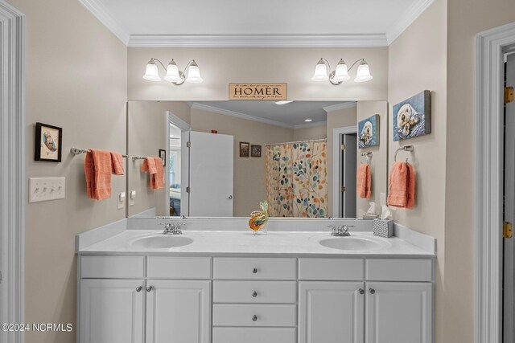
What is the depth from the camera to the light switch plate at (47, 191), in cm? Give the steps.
Edge pixels: (28, 189), (65, 189)
True size parallel to the image plane ~ 18.4 cm
Size in the image = 65 - 28 = 37 px
Focal length ~ 280 px
Depth = focal length * true size / size in the image = 280 * 18.4 / 37 = 139.2 cm
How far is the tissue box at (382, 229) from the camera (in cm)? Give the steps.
Edge pixels: (372, 228), (394, 228)
True size parallel to the image plane ~ 15.7 cm
Size in the image = 394 - 372 = 22 px
Depth = focal length * true size / size in the image = 280 * 15.7 / 22 = 199.8 cm
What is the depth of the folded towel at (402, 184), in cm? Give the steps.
Edge pixels: (404, 161), (400, 207)
True size parallel to the image plane ~ 30.2 cm
Size in the image = sqrt((404 - 400)**2 + (207 - 161)**2) = 46 px
Depth = focal length * true size / size in the image = 280 * 30.2 / 46 = 183.8 cm
